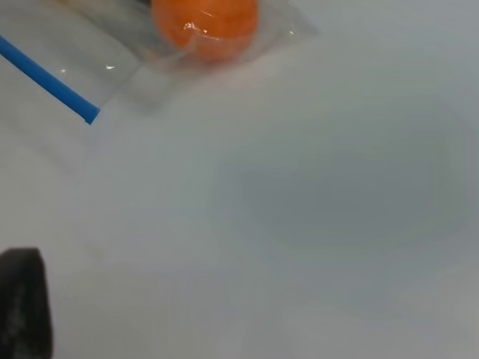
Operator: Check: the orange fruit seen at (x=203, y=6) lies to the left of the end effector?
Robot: Yes.
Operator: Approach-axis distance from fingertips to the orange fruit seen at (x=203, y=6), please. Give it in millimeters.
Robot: 375
